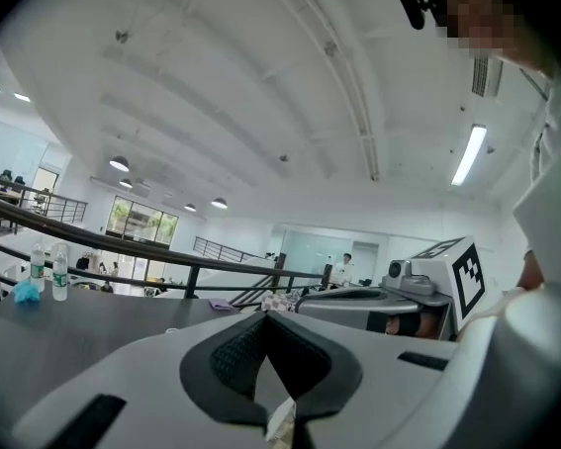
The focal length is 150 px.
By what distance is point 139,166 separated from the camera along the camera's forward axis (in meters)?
4.483

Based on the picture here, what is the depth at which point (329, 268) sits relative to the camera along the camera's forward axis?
3358 millimetres

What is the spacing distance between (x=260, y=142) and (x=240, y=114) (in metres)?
0.933

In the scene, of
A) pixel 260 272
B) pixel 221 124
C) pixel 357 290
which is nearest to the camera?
pixel 357 290

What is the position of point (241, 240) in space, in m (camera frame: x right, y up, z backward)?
(-1.481, -0.623, -5.569)

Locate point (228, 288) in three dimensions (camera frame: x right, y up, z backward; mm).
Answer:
(-472, -580, -1228)

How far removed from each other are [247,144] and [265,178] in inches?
68.85

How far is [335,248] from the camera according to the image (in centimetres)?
514.3

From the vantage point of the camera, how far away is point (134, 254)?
639 mm

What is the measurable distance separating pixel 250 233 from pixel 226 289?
423.8cm

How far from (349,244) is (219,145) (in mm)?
5268

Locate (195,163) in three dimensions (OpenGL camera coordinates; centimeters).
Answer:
(-304.6, 227.4, -476.2)

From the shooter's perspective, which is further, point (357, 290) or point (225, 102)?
point (225, 102)

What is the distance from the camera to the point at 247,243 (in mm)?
5364

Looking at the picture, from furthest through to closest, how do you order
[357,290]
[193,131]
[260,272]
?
[193,131], [260,272], [357,290]

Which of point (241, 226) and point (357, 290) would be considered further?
point (241, 226)

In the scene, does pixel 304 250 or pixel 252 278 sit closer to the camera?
pixel 252 278

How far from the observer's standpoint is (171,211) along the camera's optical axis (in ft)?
21.236

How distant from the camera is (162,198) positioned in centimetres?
570.0

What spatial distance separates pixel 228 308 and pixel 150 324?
519 millimetres

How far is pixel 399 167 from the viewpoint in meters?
2.790

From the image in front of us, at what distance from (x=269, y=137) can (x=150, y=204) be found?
21.249ft

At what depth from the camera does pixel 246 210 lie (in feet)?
18.438
